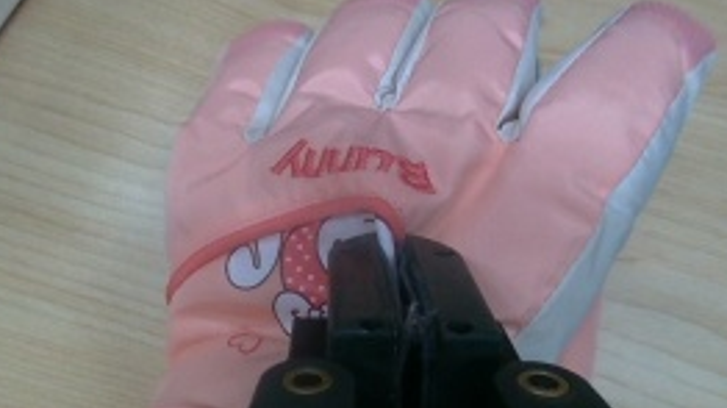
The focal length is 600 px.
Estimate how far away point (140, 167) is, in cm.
20.7
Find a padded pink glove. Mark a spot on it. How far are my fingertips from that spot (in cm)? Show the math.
Where the fingertips would meet: pixel (376, 306), depth ≈ 11.2 cm
Padded pink glove: pixel (384, 126), depth ≈ 13.8 cm
Forward = object depth − fingertip depth = 13.8 − 11.2 = 2.6 cm
Right of the fingertips ≈ 0.4 cm
Down from the fingertips ≈ -3.9 cm
Straight-line distance = √(forward² + right² + down²) = √(2.6² + 0.4² + (-3.9)²) = 4.7 cm
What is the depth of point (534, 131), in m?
0.131
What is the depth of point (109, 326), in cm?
18.6
